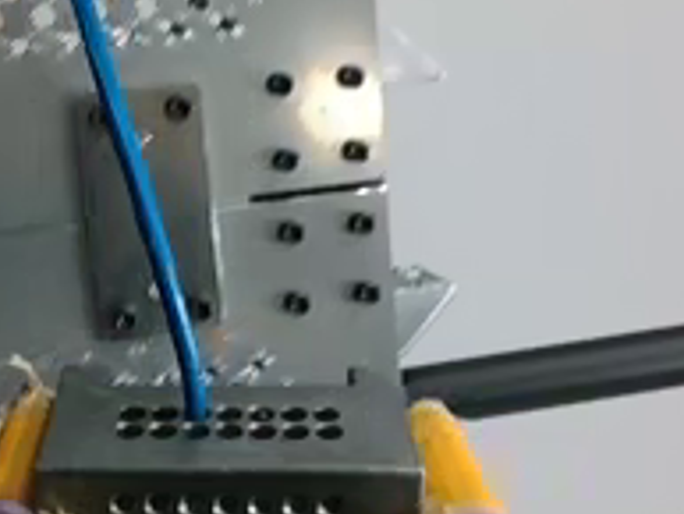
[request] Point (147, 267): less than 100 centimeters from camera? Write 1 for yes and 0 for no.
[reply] 1
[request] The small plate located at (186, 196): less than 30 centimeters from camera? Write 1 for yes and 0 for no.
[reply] 0
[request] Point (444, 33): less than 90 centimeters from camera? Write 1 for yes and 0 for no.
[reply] 1
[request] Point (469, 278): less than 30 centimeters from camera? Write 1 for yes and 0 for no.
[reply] 0
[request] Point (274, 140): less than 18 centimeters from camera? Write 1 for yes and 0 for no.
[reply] 0
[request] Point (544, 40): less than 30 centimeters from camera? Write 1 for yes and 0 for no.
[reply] 0
